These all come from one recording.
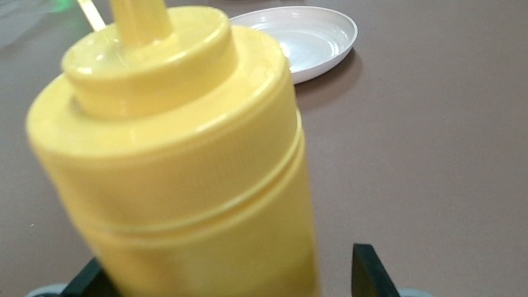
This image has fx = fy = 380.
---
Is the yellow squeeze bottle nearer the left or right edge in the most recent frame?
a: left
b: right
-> a
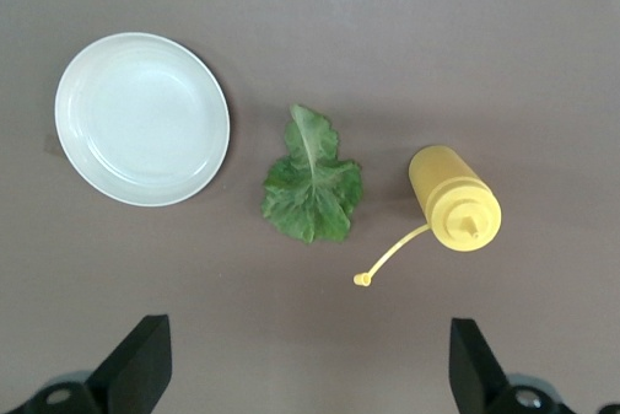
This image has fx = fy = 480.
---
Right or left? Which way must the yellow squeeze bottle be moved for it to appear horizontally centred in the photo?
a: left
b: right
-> a
